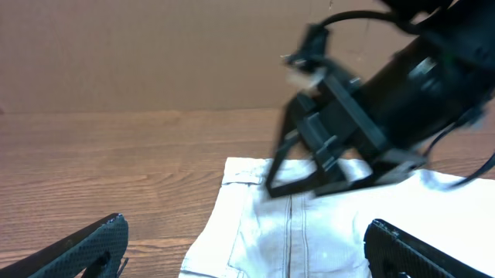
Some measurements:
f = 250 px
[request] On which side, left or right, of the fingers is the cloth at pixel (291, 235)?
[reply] right
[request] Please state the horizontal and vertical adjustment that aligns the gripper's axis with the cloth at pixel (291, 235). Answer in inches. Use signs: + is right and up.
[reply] 2.0, -6.3
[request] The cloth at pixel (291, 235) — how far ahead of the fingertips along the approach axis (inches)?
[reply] 5.7
